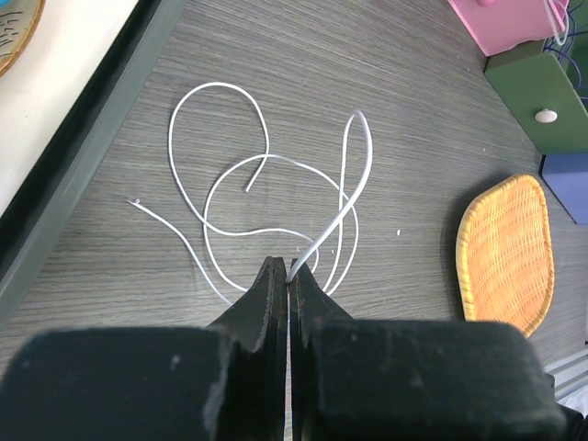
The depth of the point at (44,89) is 15 cm.
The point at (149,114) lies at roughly 21 cm from the camera.
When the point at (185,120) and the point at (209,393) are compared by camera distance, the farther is the point at (185,120).
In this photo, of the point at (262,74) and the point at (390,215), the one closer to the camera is the point at (262,74).
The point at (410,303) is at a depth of 35 cm.
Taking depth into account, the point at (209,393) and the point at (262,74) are 25 cm apart.
